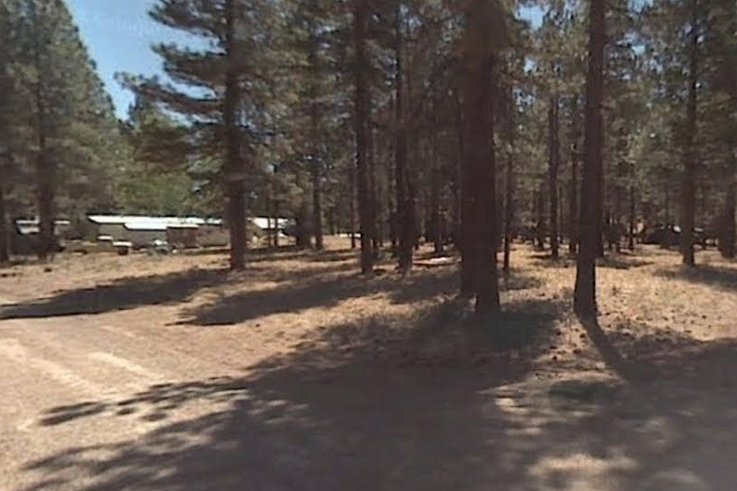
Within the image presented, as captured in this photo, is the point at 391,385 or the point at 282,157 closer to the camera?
the point at 391,385

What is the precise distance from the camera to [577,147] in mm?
31509

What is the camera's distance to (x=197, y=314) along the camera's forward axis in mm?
16473

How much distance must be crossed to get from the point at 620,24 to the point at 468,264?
5.11 metres

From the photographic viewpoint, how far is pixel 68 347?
1217 cm

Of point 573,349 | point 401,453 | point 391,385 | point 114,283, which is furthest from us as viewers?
point 114,283

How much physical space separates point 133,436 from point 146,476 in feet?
3.93

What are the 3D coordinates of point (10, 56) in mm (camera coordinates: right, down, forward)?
(-15117, -7995, 33768)

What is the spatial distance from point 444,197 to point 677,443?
33497 mm

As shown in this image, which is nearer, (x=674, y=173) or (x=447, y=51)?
(x=447, y=51)

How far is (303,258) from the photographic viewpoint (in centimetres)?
3228

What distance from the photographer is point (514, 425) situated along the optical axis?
6.93 metres

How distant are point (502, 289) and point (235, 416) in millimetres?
10307

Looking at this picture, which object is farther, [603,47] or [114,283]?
[114,283]

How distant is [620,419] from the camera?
7.15 metres

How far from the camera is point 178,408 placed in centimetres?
777

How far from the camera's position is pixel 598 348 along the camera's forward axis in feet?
35.9

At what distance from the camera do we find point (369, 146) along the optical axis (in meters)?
24.4

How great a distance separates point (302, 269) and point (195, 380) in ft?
53.9

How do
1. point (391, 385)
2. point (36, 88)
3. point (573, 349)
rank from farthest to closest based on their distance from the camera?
point (36, 88), point (573, 349), point (391, 385)

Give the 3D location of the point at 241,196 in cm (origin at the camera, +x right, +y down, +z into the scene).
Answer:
(-392, -153, 2479)

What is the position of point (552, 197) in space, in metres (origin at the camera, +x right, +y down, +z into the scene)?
(7.33, -1.89, 31.76)

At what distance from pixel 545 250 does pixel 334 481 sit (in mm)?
34311
